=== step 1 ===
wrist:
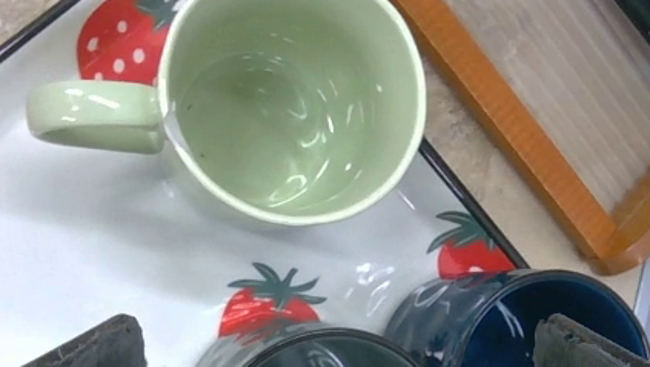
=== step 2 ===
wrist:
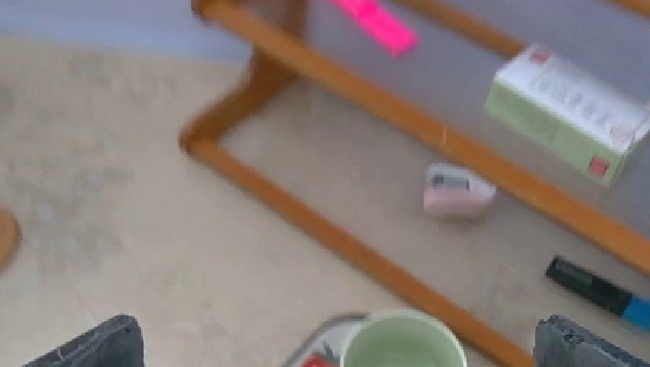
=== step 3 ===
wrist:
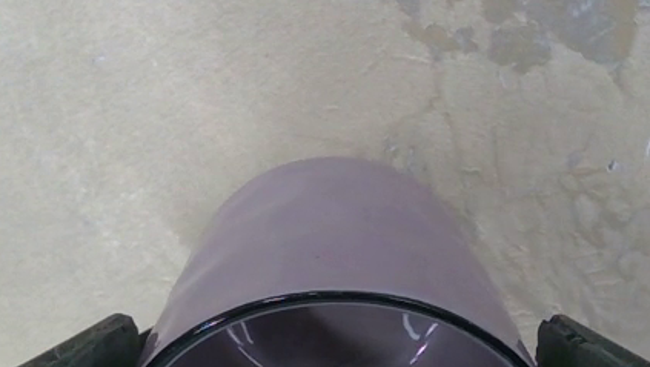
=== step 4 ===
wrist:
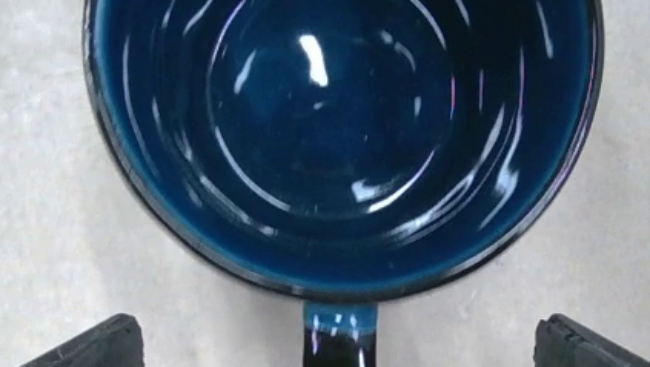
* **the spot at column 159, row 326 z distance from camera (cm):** 20.9
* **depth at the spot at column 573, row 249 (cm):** 21.2
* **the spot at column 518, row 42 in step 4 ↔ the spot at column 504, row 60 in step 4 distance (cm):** 0.6
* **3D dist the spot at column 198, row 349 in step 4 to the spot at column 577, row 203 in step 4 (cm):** 13.0
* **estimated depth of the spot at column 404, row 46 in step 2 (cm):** 55.1
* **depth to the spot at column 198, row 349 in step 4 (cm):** 20.9
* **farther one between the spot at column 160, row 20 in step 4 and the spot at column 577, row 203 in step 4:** spot at column 577, row 203 in step 4
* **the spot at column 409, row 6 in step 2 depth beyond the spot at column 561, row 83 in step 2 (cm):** 11.2
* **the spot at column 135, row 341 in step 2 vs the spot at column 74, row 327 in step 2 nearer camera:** spot at column 135, row 341 in step 2
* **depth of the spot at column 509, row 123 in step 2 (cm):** 49.9
